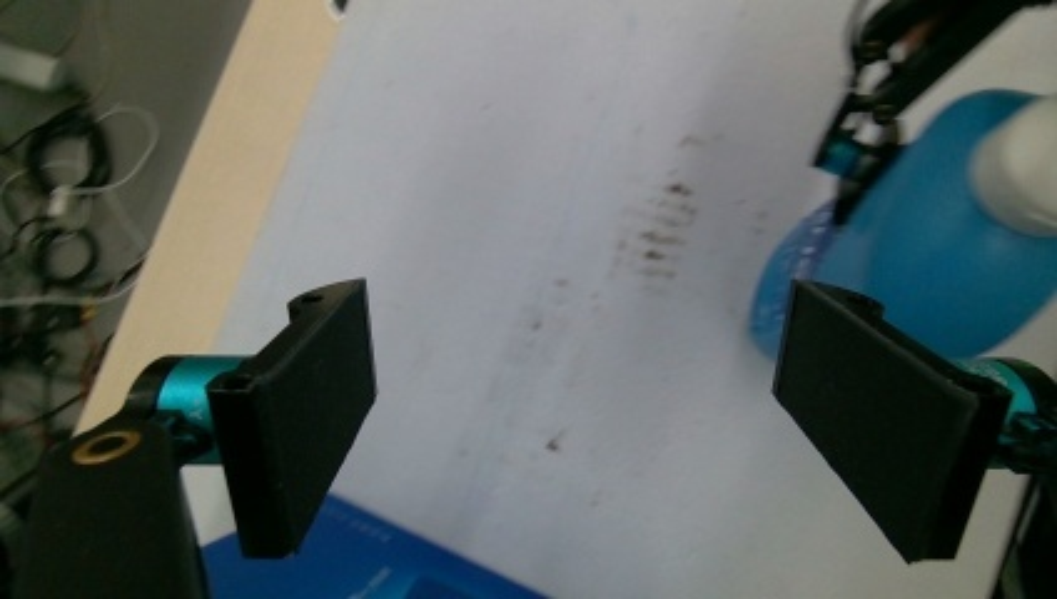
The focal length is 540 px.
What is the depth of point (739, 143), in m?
0.345
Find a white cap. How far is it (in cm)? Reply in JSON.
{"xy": [1015, 158], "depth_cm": 13.5}
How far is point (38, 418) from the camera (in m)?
1.120
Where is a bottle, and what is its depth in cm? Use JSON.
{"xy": [941, 248], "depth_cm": 15.3}
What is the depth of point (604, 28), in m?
0.364
